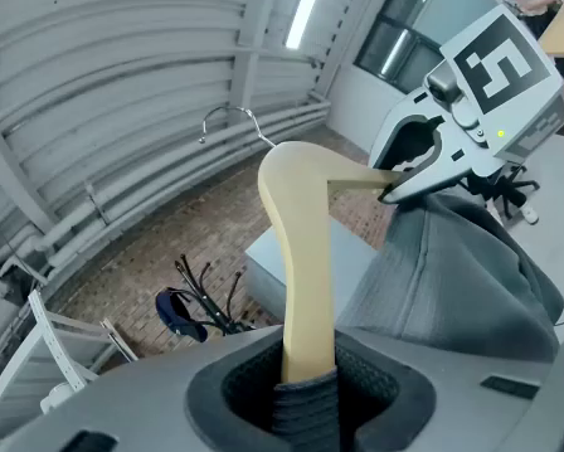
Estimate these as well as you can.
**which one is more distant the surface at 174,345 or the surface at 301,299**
The surface at 174,345.

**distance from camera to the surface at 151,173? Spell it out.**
One hundred twenty-one centimetres.

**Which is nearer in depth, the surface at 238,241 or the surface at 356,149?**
The surface at 238,241.

